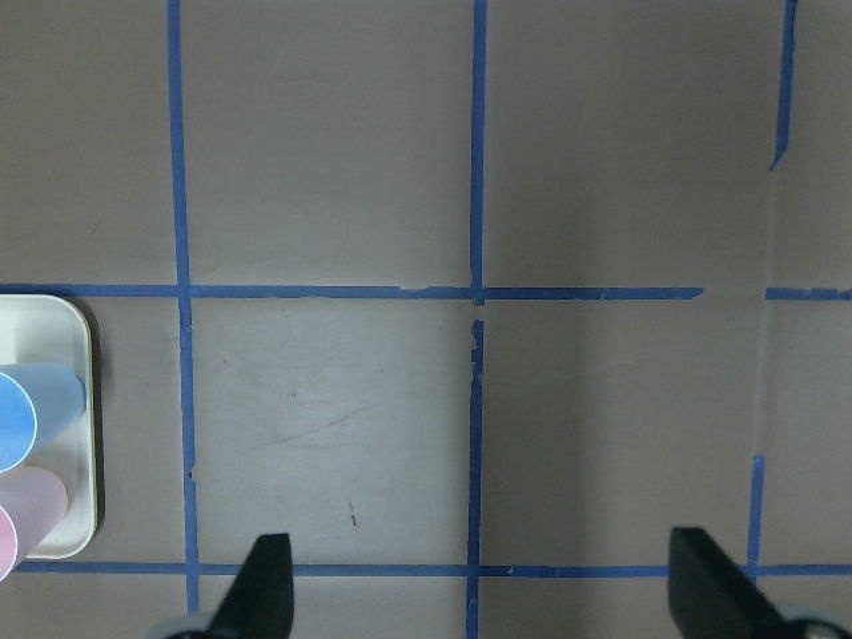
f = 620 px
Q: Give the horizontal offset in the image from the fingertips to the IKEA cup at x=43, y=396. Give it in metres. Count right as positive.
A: -0.295
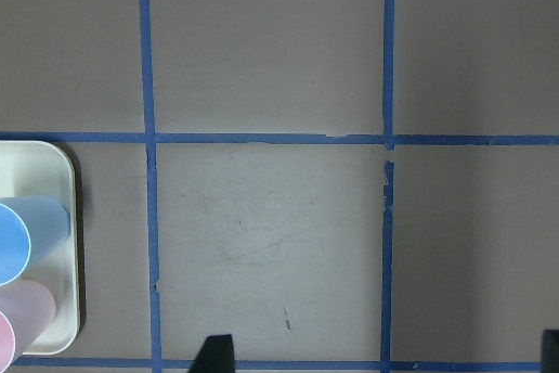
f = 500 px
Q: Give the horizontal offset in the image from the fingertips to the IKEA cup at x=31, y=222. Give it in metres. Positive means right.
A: -0.292
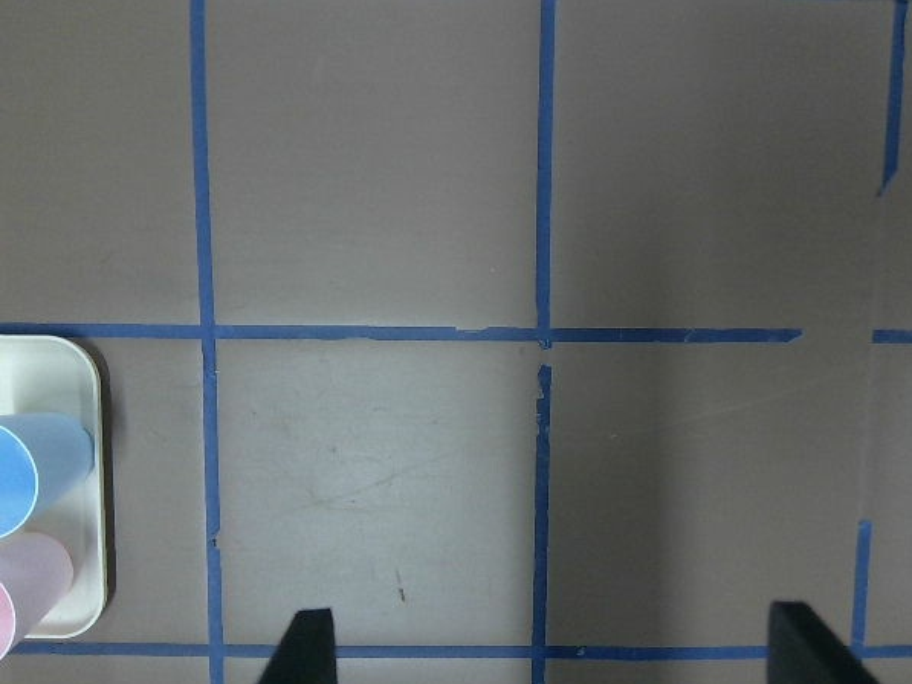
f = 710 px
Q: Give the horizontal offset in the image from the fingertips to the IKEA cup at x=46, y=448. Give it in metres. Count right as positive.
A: -0.300
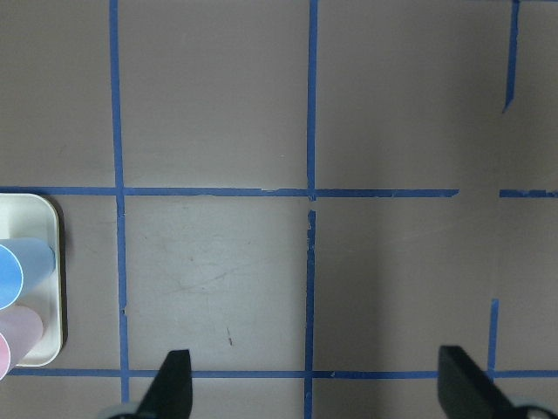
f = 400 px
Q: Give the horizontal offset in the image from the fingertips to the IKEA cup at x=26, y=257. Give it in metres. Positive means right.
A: -0.300
